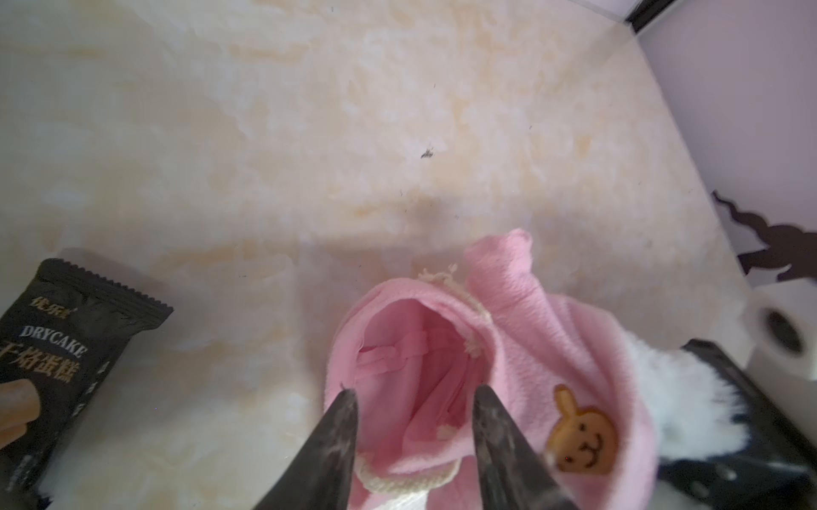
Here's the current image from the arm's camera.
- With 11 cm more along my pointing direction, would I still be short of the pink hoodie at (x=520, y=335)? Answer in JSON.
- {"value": false}
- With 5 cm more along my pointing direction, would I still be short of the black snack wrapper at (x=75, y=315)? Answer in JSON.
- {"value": false}
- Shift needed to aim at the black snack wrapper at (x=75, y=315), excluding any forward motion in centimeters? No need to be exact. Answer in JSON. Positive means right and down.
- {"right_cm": -15, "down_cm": 0}
